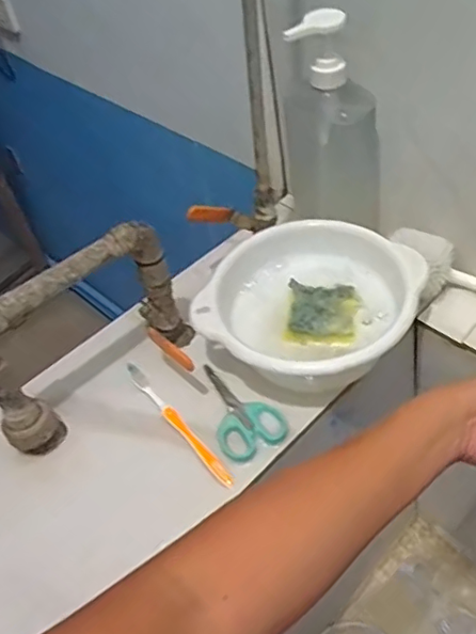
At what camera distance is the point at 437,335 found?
2.129ft

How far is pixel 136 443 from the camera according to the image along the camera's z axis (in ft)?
1.984

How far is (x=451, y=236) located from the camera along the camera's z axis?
63.7cm

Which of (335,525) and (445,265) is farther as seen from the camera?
(445,265)

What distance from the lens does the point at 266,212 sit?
67.2 cm

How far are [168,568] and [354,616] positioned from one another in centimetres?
62.1

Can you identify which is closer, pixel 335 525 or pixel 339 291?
pixel 335 525

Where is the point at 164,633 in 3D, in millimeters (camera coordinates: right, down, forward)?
(-32, 142, 284)

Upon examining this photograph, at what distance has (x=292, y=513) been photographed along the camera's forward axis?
13.47 inches

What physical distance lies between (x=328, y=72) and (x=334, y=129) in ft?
0.178

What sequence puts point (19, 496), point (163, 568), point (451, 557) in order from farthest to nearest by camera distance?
point (451, 557), point (19, 496), point (163, 568)

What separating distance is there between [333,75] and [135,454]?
0.412m

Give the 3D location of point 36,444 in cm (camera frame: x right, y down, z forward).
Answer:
(-18.3, 11.7, 59.5)

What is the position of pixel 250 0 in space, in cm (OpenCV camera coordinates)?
(1.2, -27.2, 52.0)

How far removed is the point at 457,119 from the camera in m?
0.534

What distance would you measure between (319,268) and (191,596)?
42.9cm

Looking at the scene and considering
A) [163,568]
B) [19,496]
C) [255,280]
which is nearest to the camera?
[163,568]

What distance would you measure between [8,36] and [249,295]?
107.5cm

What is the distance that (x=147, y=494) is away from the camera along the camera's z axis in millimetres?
602

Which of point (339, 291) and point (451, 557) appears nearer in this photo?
point (339, 291)

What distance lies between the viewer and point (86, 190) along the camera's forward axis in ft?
5.206

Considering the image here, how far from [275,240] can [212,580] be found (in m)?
0.402

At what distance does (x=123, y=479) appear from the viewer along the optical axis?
603 millimetres
